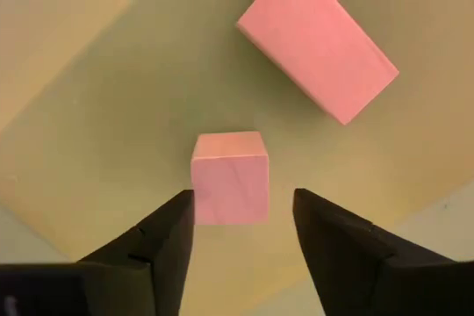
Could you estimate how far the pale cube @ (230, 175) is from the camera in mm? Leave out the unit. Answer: 103
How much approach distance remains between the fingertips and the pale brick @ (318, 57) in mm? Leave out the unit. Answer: 20
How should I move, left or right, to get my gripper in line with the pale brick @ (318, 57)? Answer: right
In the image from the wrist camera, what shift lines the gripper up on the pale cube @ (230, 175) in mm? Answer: 8 to the left; 12 up
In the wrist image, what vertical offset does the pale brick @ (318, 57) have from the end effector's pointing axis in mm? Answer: 53 up
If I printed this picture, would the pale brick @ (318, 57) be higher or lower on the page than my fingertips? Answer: higher
